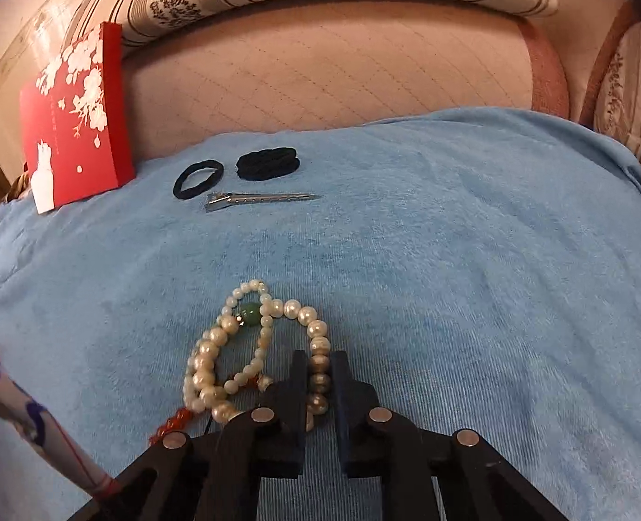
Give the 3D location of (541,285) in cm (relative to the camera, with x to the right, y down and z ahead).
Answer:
(12.3, 1.1, 12.3)

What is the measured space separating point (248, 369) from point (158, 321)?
65 millimetres

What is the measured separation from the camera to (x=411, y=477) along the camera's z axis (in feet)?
0.159

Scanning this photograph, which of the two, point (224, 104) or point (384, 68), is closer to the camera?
point (384, 68)

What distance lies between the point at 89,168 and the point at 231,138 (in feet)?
0.629

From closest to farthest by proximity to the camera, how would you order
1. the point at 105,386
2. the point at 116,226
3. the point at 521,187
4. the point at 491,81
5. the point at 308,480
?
1. the point at 308,480
2. the point at 105,386
3. the point at 521,187
4. the point at 116,226
5. the point at 491,81

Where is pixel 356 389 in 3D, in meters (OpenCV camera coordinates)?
(0.012, 0.043, 0.089)

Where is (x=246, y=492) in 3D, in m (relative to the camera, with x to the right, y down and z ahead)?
(-0.016, 0.050, 0.045)

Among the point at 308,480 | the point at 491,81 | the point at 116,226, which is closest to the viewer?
the point at 308,480

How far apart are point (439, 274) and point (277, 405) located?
0.335 ft

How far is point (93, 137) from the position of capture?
241mm

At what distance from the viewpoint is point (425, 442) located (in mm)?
65

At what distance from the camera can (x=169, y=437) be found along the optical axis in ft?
0.195

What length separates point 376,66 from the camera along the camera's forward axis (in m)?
0.277

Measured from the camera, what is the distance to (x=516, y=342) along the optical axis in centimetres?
10.6

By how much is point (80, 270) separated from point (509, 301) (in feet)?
1.000

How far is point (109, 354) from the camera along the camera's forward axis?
0.410 feet

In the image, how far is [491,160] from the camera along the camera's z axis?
211 millimetres

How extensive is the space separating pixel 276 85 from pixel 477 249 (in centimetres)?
29.6

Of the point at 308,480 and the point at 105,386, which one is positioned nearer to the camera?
the point at 308,480

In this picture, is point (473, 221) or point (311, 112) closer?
point (473, 221)

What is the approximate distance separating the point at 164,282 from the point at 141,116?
0.325 metres

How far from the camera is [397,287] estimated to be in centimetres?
13.7
